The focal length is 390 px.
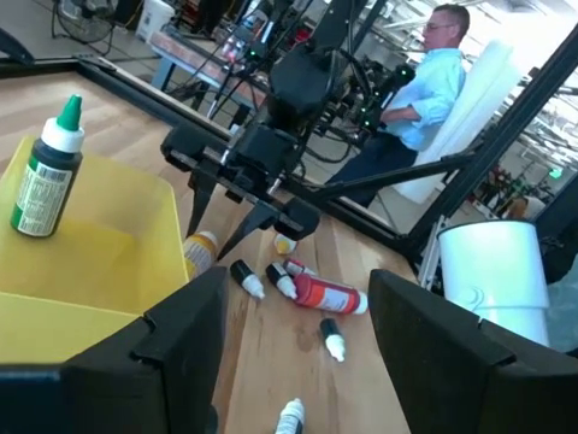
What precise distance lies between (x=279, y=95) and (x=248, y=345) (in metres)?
0.245

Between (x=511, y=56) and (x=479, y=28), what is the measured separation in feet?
2.452

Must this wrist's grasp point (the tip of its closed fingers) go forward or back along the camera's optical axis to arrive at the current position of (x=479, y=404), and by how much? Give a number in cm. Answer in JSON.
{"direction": "back", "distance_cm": 4.7}

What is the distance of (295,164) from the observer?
42.6cm

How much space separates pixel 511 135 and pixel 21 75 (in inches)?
31.08

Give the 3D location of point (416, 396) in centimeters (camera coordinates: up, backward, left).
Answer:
(-3.7, -8.2, -2.6)

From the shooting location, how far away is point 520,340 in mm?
69

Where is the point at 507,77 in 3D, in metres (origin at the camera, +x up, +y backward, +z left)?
(1.014, -2.912, -1.587)

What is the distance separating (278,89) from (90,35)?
4.466m

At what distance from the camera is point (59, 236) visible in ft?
1.083

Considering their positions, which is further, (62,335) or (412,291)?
(62,335)

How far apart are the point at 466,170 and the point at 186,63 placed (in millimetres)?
1367

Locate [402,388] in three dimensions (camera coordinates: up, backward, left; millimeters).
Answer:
(-38, -88, -25)

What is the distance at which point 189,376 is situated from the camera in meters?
0.068

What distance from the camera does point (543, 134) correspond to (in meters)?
3.530

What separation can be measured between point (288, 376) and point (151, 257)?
0.159m

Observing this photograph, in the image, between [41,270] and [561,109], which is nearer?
[41,270]

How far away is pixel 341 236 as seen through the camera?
713 mm

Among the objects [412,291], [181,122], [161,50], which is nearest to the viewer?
[412,291]

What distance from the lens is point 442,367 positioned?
0.073m

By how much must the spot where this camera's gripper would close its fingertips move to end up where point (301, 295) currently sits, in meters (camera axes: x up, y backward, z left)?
(-0.068, -0.327, -0.009)

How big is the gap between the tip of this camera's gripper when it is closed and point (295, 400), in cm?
23.5

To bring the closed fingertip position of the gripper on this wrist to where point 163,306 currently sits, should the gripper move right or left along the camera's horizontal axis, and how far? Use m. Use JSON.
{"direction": "left", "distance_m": 0.030}

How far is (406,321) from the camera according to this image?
0.282 ft

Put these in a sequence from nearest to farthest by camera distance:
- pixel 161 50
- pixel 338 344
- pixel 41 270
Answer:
pixel 41 270, pixel 338 344, pixel 161 50

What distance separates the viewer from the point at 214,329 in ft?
0.280

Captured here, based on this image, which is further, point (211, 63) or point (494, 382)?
point (211, 63)
